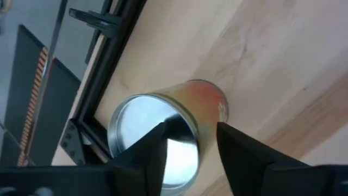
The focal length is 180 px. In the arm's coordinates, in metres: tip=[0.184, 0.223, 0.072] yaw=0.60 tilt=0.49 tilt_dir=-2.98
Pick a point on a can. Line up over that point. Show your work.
Can: pixel (181, 159)
Spot straight below the gripper: (192, 130)
Offset right in the image: about -0.006 m
Offset up in the image: about -0.019 m
Image right, in the arm's axes = (cos(yaw), sin(yaw)) = (cos(0.60), sin(0.60)) = (0.825, 0.565)
Image up, in the arm's axes = (-sin(yaw), cos(yaw)) = (-0.565, 0.825)
Move = offset right * image right + offset up * image up = -0.006 * (0.825, 0.565) + (-0.019) * (-0.565, 0.825) = (0.006, -0.019) m
Goal = tip + move = (0.184, 0.223) + (0.006, -0.019) = (0.190, 0.204) m
Length of the move = sqrt(0.006^2 + (-0.019)^2) = 0.01992 m
Lined up already (within 0.02 m)? 0.01992 < 0.02, so yes
